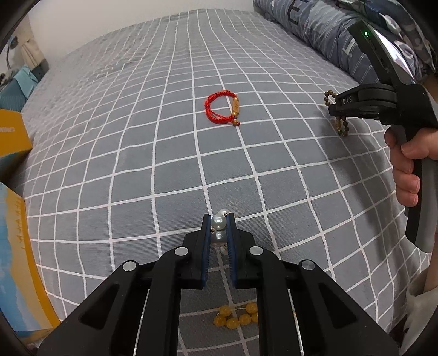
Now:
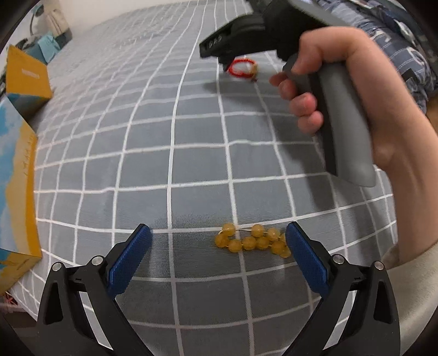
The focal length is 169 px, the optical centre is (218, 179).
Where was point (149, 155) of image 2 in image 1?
[137, 244]
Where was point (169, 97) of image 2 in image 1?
[145, 164]
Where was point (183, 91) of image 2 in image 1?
[158, 153]
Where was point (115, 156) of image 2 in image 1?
[104, 243]
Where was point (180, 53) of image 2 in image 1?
[153, 90]
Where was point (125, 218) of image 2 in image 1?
hidden
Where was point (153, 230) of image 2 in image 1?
hidden
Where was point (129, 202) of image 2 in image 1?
hidden
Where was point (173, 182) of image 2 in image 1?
hidden
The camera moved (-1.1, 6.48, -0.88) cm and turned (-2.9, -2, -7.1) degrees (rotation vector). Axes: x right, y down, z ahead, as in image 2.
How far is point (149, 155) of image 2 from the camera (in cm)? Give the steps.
Same point in image 1: (137, 244)
Lens distortion: too large to triangulate
Depth by eye ≈ 14.5 cm
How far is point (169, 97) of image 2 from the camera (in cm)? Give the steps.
Same point in image 1: (145, 164)
Lens distortion: too large to triangulate
Depth by eye ≈ 18.3 cm
